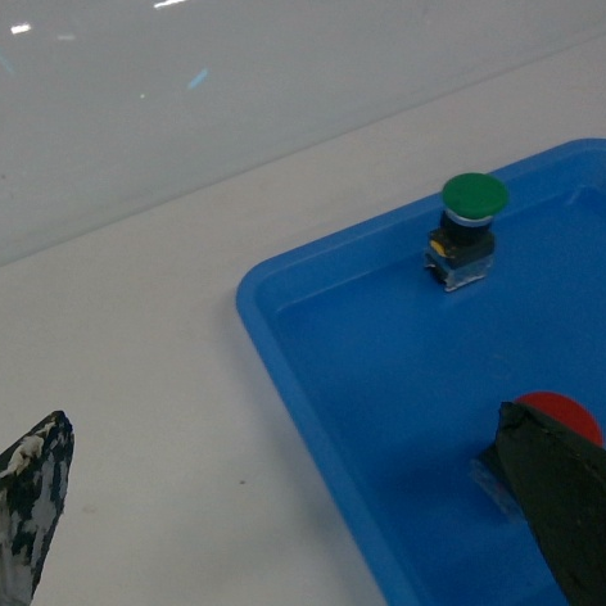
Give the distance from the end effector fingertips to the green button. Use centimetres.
26.8 centimeters
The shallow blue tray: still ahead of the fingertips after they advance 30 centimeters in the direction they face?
no
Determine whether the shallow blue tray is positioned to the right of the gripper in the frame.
yes
